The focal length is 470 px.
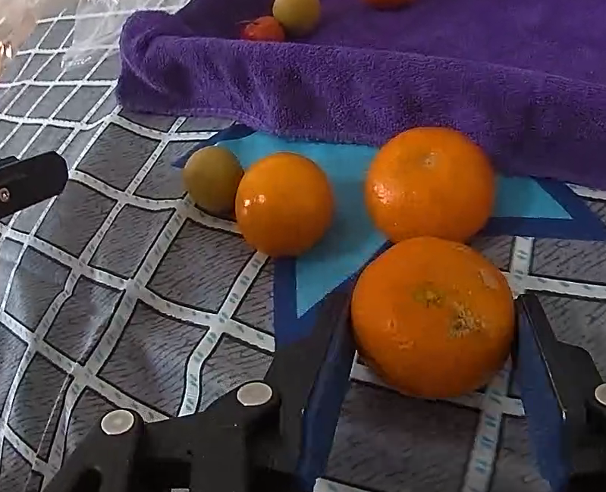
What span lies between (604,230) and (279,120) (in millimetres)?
129

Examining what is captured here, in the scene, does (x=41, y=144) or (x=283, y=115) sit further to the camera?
(x=41, y=144)

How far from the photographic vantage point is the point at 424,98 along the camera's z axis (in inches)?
5.84

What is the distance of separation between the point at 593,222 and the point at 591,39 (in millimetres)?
106

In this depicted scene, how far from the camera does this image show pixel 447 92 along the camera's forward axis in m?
0.14

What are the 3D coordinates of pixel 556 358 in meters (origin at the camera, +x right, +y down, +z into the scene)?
(0.048, 0.023, 0.080)

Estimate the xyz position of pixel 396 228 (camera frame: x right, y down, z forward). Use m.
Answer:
(0.027, -0.005, 0.135)

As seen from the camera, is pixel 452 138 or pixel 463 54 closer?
pixel 452 138

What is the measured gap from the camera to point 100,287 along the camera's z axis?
0.18m

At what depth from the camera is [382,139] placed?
6.70 inches

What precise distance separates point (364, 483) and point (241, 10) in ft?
0.79

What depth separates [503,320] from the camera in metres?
0.10

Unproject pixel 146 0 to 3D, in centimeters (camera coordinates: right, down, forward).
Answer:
(-13.7, -18.5, 32.3)

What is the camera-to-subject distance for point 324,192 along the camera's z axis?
5.79 inches

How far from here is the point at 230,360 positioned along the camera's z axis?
0.462ft

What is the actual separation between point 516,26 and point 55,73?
0.34 meters

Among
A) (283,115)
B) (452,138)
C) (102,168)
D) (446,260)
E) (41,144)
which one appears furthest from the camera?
(41,144)

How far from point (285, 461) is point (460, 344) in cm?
4.6

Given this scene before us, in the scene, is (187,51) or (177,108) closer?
(187,51)

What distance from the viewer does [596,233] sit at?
12.8cm

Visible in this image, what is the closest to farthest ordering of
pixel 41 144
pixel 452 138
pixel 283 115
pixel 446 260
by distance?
pixel 446 260
pixel 452 138
pixel 283 115
pixel 41 144

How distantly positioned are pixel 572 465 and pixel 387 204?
0.09 metres

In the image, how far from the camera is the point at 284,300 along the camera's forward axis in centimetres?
14.9
